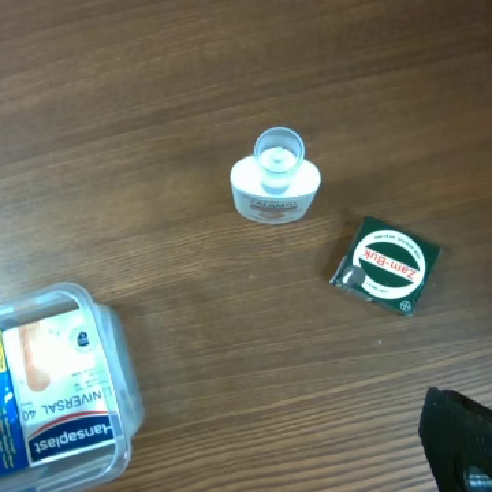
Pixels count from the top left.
1. Is the dark green square Zam-Buk packet seen at 386,265's pixel column index in the image lower than the small white-capped bottle seen at 274,176's?
no
2. Viewed from the camera, which direction does the dark green square Zam-Buk packet seen at 386,265 move if it trades places with the small white-capped bottle seen at 274,176: right or left?
left
3. Picture a shutter sliding down over the image from the top. Which gets covered first: the dark green square Zam-Buk packet seen at 386,265 or the small white-capped bottle seen at 274,176?
the small white-capped bottle
4. Scrolling through this picture from its upper end, which of the small white-capped bottle seen at 274,176 or the dark green square Zam-Buk packet seen at 386,265 do you come across first?
the small white-capped bottle
